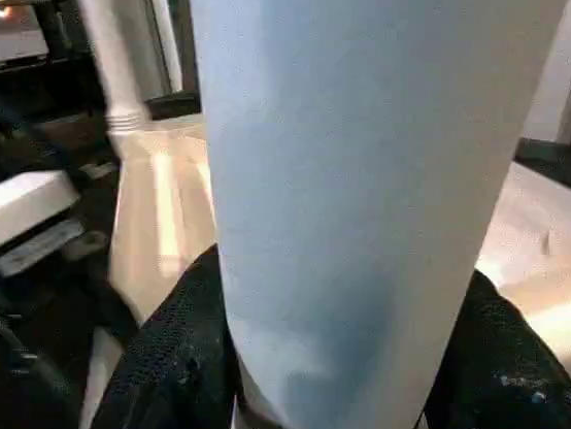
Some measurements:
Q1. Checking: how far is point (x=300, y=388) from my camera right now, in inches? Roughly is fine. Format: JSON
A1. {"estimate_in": 3}

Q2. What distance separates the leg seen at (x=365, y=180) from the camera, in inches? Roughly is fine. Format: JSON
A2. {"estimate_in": 2}

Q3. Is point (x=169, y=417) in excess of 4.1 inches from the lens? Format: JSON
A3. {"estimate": false}

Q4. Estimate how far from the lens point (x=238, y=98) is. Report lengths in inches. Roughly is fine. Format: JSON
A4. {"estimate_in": 2}

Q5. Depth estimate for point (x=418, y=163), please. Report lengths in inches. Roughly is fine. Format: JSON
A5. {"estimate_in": 2}

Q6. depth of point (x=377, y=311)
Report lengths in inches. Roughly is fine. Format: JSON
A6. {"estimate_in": 2}

